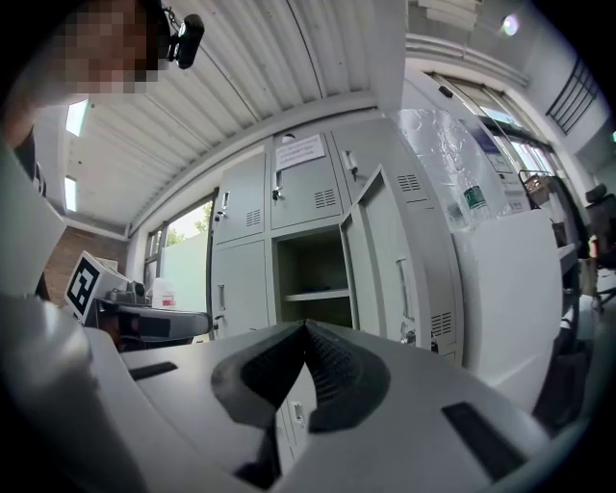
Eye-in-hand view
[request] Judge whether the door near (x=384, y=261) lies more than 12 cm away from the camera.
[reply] Yes
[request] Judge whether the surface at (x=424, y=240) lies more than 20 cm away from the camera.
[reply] Yes
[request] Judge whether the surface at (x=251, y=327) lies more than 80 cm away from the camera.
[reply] No
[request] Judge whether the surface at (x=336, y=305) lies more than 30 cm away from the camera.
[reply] Yes
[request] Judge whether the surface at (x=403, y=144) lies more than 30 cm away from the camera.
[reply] Yes
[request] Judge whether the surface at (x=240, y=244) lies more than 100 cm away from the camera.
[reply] No
